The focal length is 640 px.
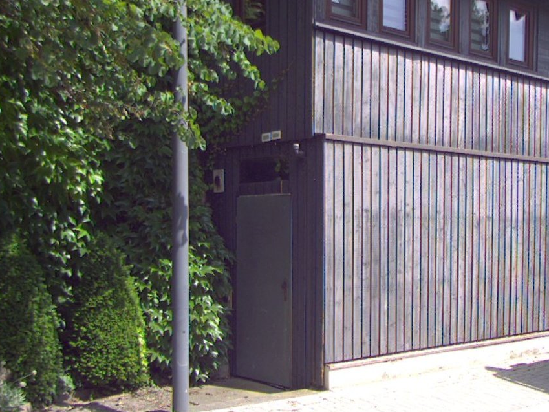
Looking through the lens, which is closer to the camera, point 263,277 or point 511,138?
point 263,277

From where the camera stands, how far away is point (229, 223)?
742 cm

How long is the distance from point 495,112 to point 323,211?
314 cm

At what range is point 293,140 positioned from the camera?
6710 mm

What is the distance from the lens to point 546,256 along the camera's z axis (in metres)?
8.59

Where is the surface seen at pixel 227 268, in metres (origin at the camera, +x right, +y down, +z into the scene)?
(-0.54, 0.71, 7.40)

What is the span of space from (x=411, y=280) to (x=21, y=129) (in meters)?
4.43

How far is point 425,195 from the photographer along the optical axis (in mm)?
7307

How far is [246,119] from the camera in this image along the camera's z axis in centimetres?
721

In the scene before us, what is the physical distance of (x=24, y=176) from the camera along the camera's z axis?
673 cm

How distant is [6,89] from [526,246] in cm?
656

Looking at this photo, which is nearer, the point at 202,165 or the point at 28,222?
the point at 28,222

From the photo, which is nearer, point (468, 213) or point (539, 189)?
point (468, 213)

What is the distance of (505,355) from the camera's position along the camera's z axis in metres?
7.97

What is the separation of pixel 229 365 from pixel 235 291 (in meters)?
0.83

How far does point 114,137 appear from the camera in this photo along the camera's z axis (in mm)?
7307

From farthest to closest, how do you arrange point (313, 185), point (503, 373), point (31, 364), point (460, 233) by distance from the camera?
point (460, 233) → point (503, 373) → point (313, 185) → point (31, 364)

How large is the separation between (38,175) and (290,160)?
261 cm

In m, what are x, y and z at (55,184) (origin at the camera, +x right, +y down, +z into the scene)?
(-2.28, -0.21, 6.80)

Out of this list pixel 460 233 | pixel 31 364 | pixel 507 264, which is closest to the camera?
pixel 31 364

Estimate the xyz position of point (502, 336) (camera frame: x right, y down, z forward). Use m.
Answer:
(2.92, 1.60, 7.95)

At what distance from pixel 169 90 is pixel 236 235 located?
2.75m

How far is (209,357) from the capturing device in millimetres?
7040
